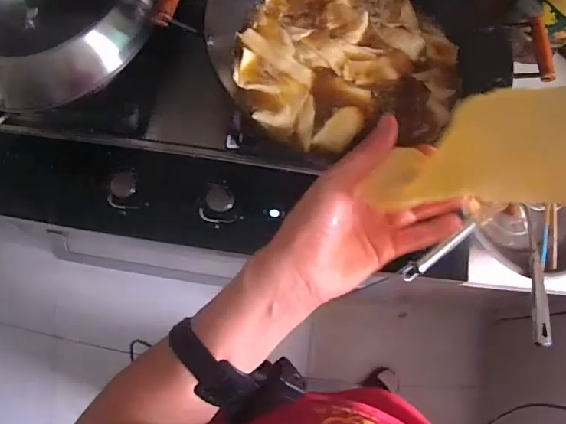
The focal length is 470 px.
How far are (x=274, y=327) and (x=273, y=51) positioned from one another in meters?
0.420

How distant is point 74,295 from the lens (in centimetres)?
132.3

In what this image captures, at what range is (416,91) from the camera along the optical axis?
628mm

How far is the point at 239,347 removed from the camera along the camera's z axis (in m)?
0.321

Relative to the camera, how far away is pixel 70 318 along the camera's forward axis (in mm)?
1346

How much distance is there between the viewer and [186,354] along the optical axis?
323 mm

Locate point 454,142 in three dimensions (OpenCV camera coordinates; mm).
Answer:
(121, -50, 317)

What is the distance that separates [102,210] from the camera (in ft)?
2.182

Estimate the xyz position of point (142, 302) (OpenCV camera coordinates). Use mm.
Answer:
(-436, 273, 1389)

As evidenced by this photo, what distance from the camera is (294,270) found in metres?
0.319

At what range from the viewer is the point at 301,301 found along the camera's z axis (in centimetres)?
32.3

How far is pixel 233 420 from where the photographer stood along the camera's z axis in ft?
1.042

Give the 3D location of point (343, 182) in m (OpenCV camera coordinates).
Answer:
(0.040, -0.020, 0.315)
